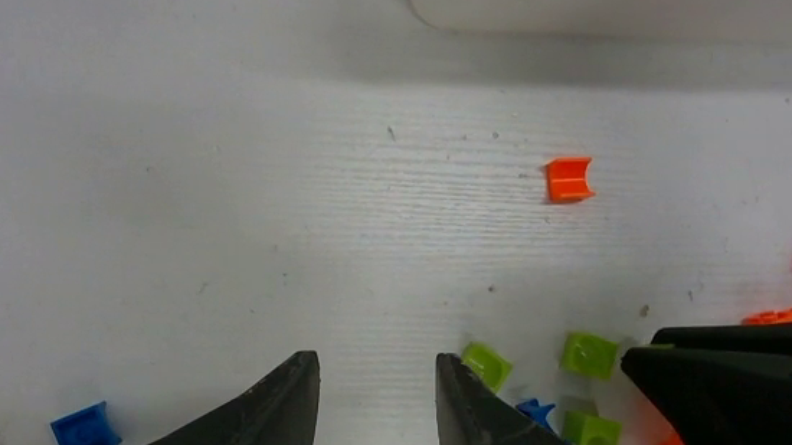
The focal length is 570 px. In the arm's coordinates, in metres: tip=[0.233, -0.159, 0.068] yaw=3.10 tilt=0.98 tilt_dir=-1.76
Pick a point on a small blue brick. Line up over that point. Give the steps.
Small blue brick: at (84, 435)
Where the gripper would land: (353, 359)
Offset right in the picture ≈ -0.091 m
Offset up in the picture ≈ -0.025 m
Picture right, in the arm's axes = (cos(yaw), sin(yaw)) = (cos(3.10), sin(3.10)) = (-0.999, 0.042)
Picture up, in the arm's axes = (-sin(yaw), cos(yaw)) = (-0.042, -0.999)
Move = offset right × picture right + offset up × picture up = -0.091 × (-0.999, 0.042) + (-0.025) × (-0.042, -0.999) = (0.092, 0.021) m
Target = tip + move = (0.233, -0.159) + (0.092, 0.021) = (0.325, -0.138) m
Distance to move = √(0.092² + 0.021²) = 0.094 m
Lined up before moving (within 0.02 m)? 0.094 ≥ 0.02, so no
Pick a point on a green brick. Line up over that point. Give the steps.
Green brick: at (591, 356)
Where the gripper would land: (353, 359)
Offset right in the picture ≈ 0.095 m
Offset up in the picture ≈ 0.000 m
Picture right, in the arm's axes = (cos(yaw), sin(yaw)) = (cos(3.10), sin(3.10)) = (-0.999, 0.042)
Picture up, in the arm's axes = (-sin(yaw), cos(yaw)) = (-0.042, -0.999)
Move = offset right × picture right + offset up × picture up = 0.095 × (-0.999, 0.042) + 0.000 × (-0.042, -0.999) = (-0.095, 0.004) m
Target = tip + move = (0.233, -0.159) + (-0.095, 0.004) = (0.138, -0.155) m
Distance to move = √((-0.095)² + 0.004²) = 0.095 m
Lined up before moving (within 0.02 m)? 0.095 ≥ 0.02, so no
